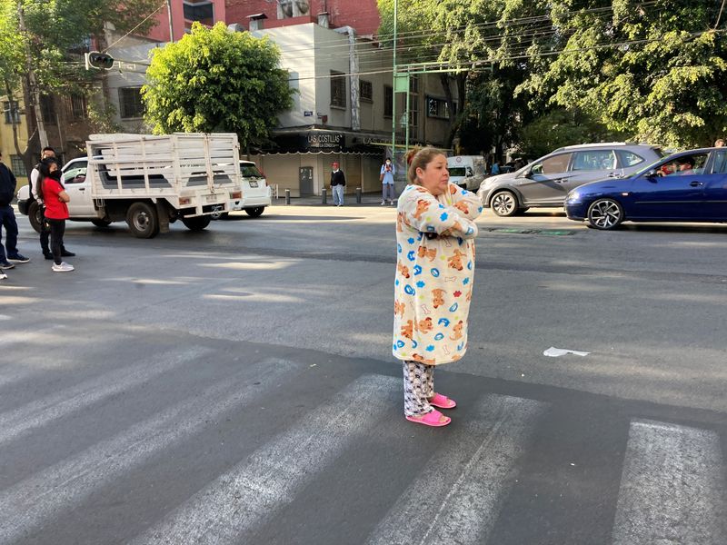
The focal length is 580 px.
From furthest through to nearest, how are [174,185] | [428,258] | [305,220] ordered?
[305,220] → [174,185] → [428,258]

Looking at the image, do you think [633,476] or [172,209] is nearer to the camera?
[633,476]

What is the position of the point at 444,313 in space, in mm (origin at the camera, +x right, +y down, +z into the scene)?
(471, 239, 3338)

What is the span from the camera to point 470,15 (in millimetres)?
25781

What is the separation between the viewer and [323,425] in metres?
3.54

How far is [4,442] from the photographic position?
3.40 meters

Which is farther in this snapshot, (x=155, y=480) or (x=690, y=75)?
(x=690, y=75)

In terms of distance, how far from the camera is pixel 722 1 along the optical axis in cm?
1858

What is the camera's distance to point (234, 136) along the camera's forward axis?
13.2m

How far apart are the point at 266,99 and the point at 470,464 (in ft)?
86.3

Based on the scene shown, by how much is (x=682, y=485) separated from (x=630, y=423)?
0.68 metres

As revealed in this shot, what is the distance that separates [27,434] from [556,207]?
13670mm

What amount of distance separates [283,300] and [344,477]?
390 cm

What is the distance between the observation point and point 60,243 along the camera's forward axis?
350 inches

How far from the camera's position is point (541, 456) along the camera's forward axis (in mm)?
3115

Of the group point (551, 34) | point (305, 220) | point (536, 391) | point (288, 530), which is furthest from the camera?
point (551, 34)

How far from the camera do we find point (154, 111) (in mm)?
26797

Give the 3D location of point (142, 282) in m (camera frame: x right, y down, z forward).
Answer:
(-3.02, 0.13, 7.88)

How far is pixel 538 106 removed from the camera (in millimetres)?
27250

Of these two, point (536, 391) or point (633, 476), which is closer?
point (633, 476)

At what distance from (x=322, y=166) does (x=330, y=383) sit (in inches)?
1009

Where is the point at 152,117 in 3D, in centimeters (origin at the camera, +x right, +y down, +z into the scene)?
(-1002, -735, 2734)

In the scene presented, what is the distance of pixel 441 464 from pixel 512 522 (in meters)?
0.57
